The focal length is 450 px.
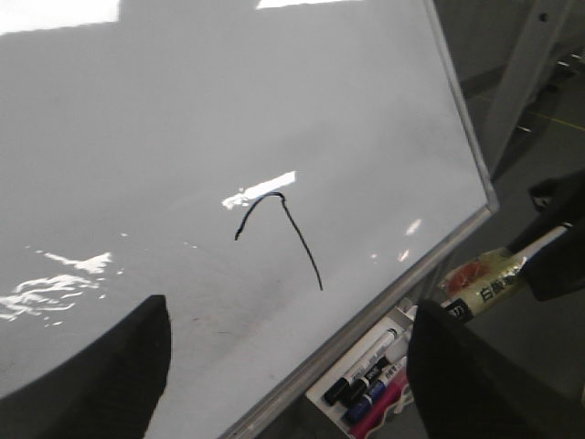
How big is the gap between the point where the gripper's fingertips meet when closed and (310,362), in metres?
0.275

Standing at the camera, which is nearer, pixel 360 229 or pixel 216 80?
pixel 216 80

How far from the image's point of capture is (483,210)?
0.612 m

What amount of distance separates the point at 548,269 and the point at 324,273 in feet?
0.621

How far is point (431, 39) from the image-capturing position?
22.73 inches

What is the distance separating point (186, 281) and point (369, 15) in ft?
1.154

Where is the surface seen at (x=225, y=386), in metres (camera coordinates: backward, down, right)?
(-0.318, 0.130, -0.048)

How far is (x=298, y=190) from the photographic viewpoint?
0.392 meters

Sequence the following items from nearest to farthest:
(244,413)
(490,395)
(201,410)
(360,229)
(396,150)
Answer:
(490,395), (201,410), (244,413), (360,229), (396,150)

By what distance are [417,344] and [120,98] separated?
0.258 m

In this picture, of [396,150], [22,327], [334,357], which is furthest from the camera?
[396,150]

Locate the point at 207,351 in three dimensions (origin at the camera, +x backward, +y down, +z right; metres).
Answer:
(-0.313, 0.104, -0.059)

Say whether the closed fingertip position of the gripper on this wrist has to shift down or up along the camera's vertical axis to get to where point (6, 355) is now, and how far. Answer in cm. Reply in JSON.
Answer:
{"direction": "down", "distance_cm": 4.7}

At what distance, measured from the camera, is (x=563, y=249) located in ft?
0.808

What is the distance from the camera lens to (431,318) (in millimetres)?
102

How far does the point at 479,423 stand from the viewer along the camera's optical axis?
0.079 m

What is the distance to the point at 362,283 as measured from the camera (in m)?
0.432

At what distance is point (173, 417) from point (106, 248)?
0.116 meters

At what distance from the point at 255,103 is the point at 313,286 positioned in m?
0.163

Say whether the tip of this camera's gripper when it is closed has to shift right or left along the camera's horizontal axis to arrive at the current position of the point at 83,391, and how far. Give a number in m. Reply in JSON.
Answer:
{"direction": "left", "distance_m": 0.032}

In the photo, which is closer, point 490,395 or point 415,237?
point 490,395

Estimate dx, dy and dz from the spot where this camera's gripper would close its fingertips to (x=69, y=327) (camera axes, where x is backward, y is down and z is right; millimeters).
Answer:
(-142, 39, -127)

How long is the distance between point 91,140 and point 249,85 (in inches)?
5.48

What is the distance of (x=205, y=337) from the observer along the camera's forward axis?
31.3 cm

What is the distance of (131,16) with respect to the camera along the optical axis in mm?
310

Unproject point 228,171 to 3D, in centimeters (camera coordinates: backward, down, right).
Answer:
(-34.6, -2.3, -4.9)
